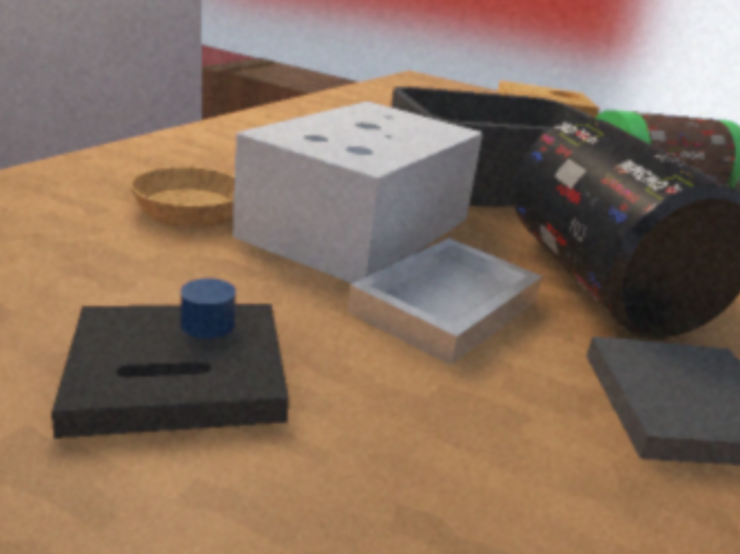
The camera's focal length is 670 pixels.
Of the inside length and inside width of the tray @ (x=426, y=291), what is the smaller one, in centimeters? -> 4 cm.
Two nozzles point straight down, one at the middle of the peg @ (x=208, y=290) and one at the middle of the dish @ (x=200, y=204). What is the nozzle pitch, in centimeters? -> 13 cm.
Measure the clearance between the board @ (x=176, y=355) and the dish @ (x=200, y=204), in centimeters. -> 9 cm.
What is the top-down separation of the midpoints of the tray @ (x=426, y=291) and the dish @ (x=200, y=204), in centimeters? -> 15 cm.
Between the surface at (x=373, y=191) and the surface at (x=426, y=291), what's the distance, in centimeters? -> 5 cm.
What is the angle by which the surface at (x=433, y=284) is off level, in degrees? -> 1 deg.
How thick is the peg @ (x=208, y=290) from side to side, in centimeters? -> 2 cm.
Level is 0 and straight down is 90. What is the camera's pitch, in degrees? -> 27 deg.
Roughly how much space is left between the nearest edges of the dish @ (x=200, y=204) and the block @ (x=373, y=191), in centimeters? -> 1 cm.
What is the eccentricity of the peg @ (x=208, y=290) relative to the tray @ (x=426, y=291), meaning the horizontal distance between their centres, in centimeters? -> 11 cm.
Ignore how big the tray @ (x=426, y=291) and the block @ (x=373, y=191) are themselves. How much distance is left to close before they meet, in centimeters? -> 1 cm.
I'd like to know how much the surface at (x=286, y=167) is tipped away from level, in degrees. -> 90 deg.
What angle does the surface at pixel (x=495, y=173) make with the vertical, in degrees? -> 0 deg.
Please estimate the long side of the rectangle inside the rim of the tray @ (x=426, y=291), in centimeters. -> 7 cm.
